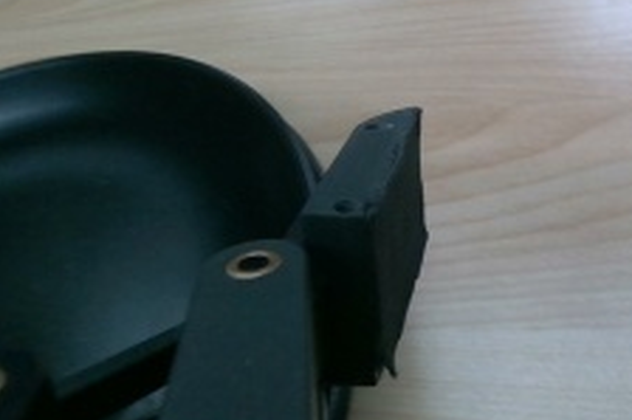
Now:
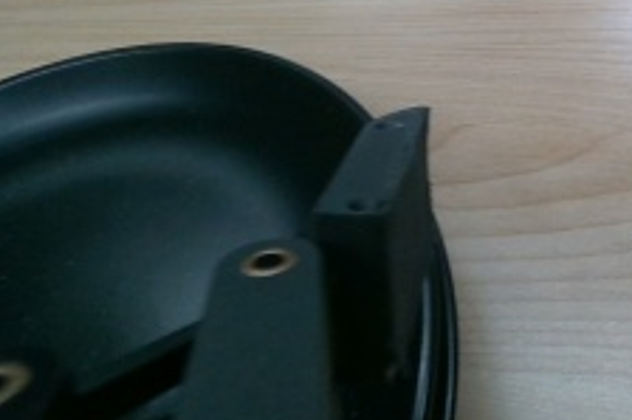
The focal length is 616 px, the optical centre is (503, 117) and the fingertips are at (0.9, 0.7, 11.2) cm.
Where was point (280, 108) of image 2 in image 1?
[189, 107]
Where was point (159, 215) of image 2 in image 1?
[76, 218]
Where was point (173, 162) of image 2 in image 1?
[87, 166]
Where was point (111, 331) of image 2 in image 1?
[36, 330]
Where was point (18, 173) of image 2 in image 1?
out of view
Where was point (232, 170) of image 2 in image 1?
[149, 170]
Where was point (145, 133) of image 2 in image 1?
[55, 142]
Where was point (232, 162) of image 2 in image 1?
[148, 162]
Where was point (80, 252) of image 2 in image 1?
out of view
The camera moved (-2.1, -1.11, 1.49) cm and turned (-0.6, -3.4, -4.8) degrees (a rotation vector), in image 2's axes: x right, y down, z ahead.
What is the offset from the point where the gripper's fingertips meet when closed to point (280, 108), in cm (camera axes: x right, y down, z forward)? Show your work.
Same point in image 1: (189, 107)
Lens distortion: small
With the camera's turn undone = (189, 107) rotated by (0.6, 3.4, 4.8) degrees = (236, 77)
Disparity in x = 236 − 280 = -44 px
Pixels from centre = 236 − 503 = -267 px
Depth = (focal length × move right − pixels from centre × move ahead) ÷ disparity = (616 × (-2.1) − (-267) × 1.49) ÷ (-44) = (-1293.6 − (-397.83)) ÷ (-44) = -895.77 ÷ (-44) = 20.4 cm
Right of the camera = (x − centre x) × depth ÷ focal length = (280 − 503) × 20.4 ÷ 616 = -7.4 cm
Down from the camera = (y − centre y) × depth ÷ focal length = (108 − 117) × 20.4 ÷ 616 = -0.3 cm
Offset = (right, down, depth) − fingertips = (-7.4, -0.3, 20.4) − (0.9, 0.7, 11.2) = (-8.3, -1.0, 9.2) cm
Between the fingers? no
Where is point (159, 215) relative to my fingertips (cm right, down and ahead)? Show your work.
Same point in image 1: (76, 218)
Lens distortion: small
With the camera's turn undone = (76, 218) rotated by (0.6, 3.4, 4.8) degrees = (122, 175)
Disparity in y = 175 − 215 = -40 px
Pixels from centre = 175 − 117 = 58 px
Depth = (focal length × move down − pixels from centre × move ahead) ÷ disparity = (616 × (-1.11) − 58 × 1.49) ÷ (-40) = (-683.76 − 86.42) ÷ (-40) = -770.18 ÷ (-40) = 19.3 cm
Right of the camera = (x − centre x) × depth ÷ focal length = (159 − 503) × 19.3 ÷ 616 = -10.8 cm
Down from the camera = (y − centre y) × depth ÷ focal length = (215 − 117) × 19.3 ÷ 616 = 3.1 cm
Offset = (right, down, depth) − fingertips = (-10.8, 3.1, 19.3) − (0.9, 0.7, 11.2) = (-11.7, 2.4, 8.1) cm
Between the fingers? no
